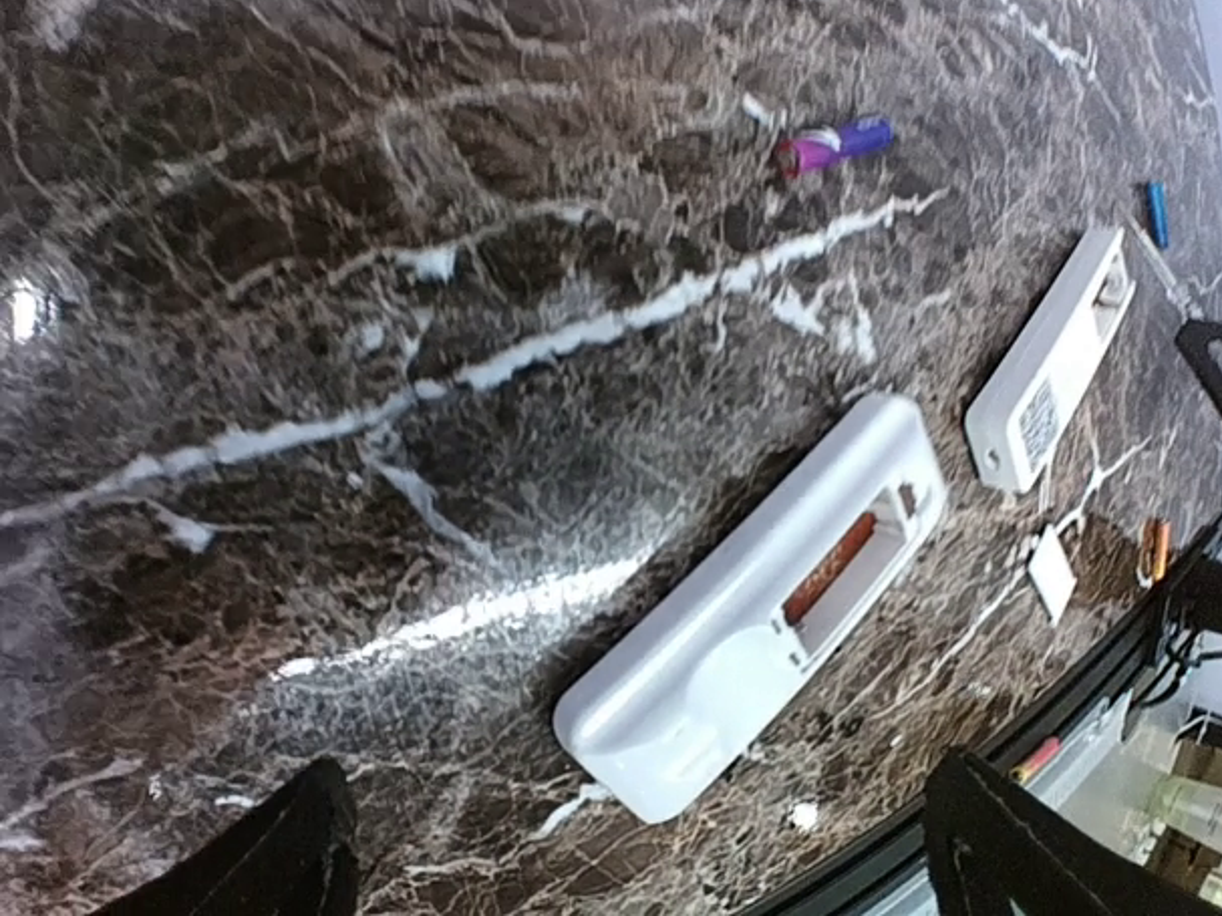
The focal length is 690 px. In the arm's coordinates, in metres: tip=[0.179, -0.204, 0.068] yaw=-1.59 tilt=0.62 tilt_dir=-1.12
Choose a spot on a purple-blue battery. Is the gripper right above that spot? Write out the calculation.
Purple-blue battery: pixel (816, 149)
Spot straight below the gripper: (487, 647)
Offset right in the picture ≈ 0.091 m
Offset up in the picture ≈ 0.115 m
Picture right, in the arm's axes = (cos(yaw), sin(yaw)) = (cos(-1.59), sin(-1.59)) = (-0.019, -1.000)
Picture up, in the arm's axes = (-sin(yaw), cos(yaw)) = (1.000, -0.019)
Move = offset right · picture right + offset up · picture up = 0.091 · (-0.019, -1.000) + 0.115 · (1.000, -0.019) = (0.113, -0.093) m
Target = tip + move = (0.179, -0.204) + (0.113, -0.093) = (0.292, -0.297) m
Length of the move = √(0.113² + (-0.093)²) = 0.146 m
Lined up (within 0.02 m)? 0.146 ≥ 0.02, so no
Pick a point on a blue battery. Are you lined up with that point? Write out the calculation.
Blue battery: pixel (1156, 186)
Spot straight below the gripper: (487, 647)
Offset right in the picture ≈ 0.408 m
Offset up in the picture ≈ 0.162 m
Picture right, in the arm's axes = (cos(yaw), sin(yaw)) = (cos(-1.59), sin(-1.59)) = (-0.019, -1.000)
Picture up, in the arm's axes = (-sin(yaw), cos(yaw)) = (1.000, -0.019)
Move = offset right · picture right + offset up · picture up = 0.408 · (-0.019, -1.000) + 0.162 · (1.000, -0.019) = (0.154, -0.411) m
Target = tip + move = (0.179, -0.204) + (0.154, -0.411) = (0.333, -0.615) m
Length of the move = √(0.154² + (-0.411)²) = 0.439 m
Lined up (within 0.02 m)? 0.439 ≥ 0.02, so no
